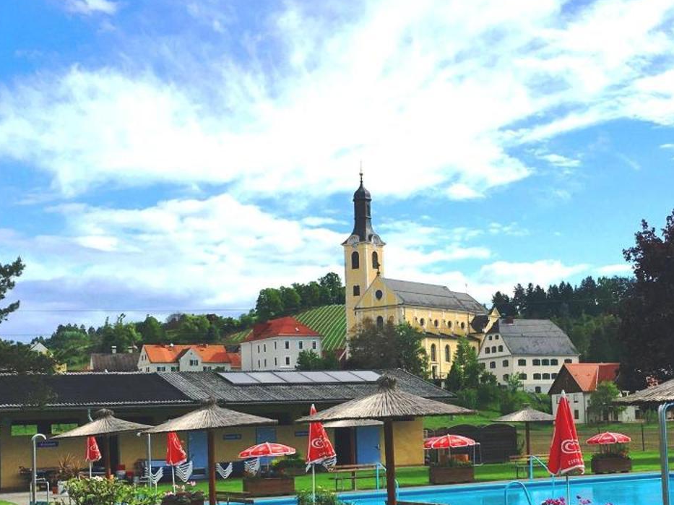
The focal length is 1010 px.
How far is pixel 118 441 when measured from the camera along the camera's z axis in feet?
121

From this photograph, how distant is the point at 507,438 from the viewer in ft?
133

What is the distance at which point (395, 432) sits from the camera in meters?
41.1

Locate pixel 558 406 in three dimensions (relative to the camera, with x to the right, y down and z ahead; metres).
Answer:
(2.88, 2.01, 12.79)

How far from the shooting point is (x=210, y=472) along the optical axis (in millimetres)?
19625

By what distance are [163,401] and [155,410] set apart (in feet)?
3.52

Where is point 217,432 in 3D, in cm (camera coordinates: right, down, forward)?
(-439, 674, 3775)

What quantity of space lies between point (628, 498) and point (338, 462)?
1573 cm

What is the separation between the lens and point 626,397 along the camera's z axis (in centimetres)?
1060

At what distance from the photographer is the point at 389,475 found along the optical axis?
46.7 feet

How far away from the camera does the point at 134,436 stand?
37261mm

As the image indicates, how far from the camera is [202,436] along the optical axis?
3815 cm

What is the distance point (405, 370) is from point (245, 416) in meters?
31.5

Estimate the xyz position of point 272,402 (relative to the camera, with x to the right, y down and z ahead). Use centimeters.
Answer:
(-241, 575, 3840)

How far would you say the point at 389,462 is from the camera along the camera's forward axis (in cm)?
1366

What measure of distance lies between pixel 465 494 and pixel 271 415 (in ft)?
37.7

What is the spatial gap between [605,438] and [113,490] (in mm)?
24994

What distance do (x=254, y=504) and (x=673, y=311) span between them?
1990cm
